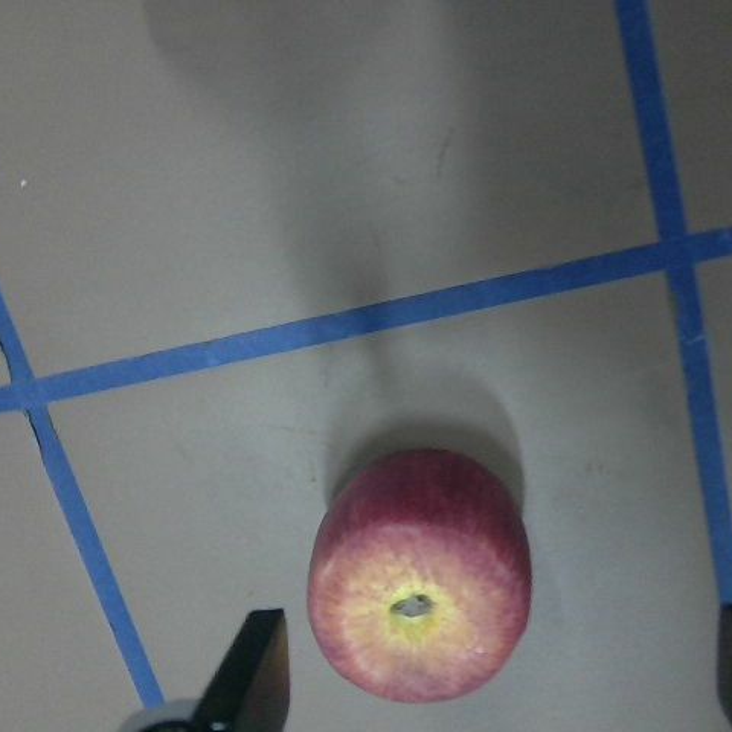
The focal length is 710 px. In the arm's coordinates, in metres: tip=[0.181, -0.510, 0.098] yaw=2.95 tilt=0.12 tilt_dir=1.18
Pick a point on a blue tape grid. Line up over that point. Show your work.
Blue tape grid: pixel (677, 252)
Going straight down, the gripper lands at: (489, 512)
Offset right in the image ≈ 0.065 m
Offset up in the image ≈ 0.074 m
Image right, in the arm's axes = (cos(yaw), sin(yaw)) = (cos(2.95), sin(2.95)) = (-0.982, 0.190)
Image up, in the arm's axes = (-sin(yaw), cos(yaw)) = (-0.190, -0.982)
Move = offset right · image right + offset up · image up = 0.065 · (-0.982, 0.190) + 0.074 · (-0.190, -0.982) = (-0.078, -0.060) m
New position = tip + move = (0.181, -0.510) + (-0.078, -0.060) = (0.103, -0.570) m
Length of the move = √((-0.078)² + (-0.060)²) = 0.098 m
Lined up to begin with (within 0.02 m)? 0.098 ≥ 0.02, so no
